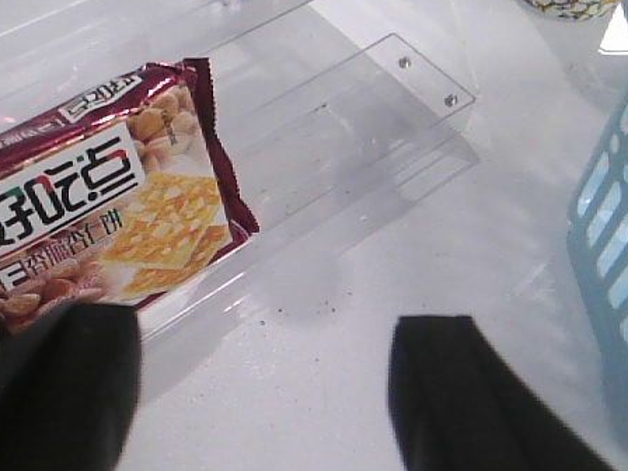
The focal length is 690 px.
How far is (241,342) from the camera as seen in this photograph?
38.0cm

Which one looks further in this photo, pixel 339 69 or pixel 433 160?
pixel 339 69

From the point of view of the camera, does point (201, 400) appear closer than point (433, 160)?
Yes

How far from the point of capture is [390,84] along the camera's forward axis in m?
0.491

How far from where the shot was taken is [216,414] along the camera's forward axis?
1.179 feet

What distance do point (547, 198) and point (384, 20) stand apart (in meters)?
0.189

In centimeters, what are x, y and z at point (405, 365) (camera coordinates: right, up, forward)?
(1.4, -1.9, 10.5)

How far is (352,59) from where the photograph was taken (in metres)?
0.503

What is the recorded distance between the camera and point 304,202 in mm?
433

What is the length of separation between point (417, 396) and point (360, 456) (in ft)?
0.887

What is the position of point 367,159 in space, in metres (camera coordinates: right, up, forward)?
(0.036, 0.051, 0.455)

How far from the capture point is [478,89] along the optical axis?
1.625 ft

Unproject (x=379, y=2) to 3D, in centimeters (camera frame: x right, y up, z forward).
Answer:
(5.2, 18.5, 54.0)

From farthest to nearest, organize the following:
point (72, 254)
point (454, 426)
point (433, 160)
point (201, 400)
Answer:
point (433, 160) > point (201, 400) > point (72, 254) > point (454, 426)

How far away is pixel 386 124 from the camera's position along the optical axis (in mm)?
472

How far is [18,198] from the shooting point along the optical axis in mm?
281

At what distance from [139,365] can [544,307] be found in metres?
0.333

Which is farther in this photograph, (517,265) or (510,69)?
(510,69)

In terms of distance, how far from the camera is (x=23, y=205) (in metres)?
0.283

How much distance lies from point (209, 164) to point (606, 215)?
209 millimetres

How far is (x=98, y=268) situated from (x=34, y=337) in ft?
0.770

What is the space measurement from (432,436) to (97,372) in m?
0.047

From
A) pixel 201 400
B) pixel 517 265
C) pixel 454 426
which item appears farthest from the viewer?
pixel 517 265
